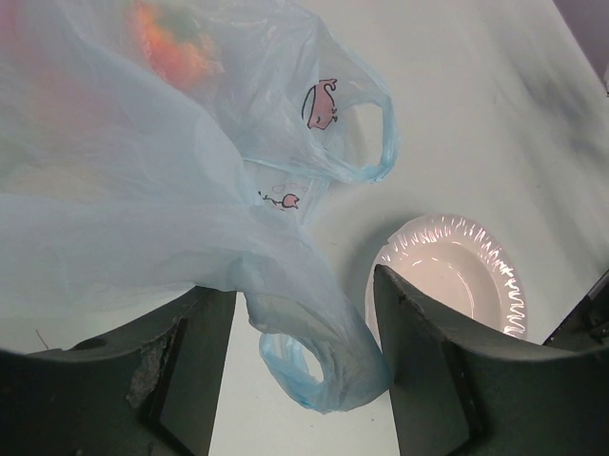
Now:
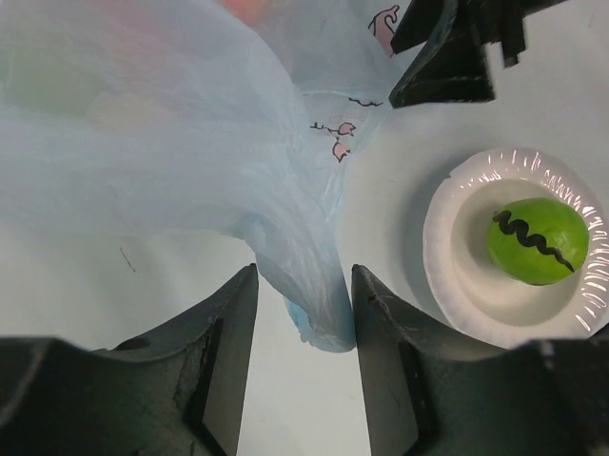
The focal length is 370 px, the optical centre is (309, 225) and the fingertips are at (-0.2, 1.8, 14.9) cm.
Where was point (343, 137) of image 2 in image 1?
[288, 210]
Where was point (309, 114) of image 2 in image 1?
[252, 182]
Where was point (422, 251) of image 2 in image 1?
[365, 309]
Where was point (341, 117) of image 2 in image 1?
[284, 186]
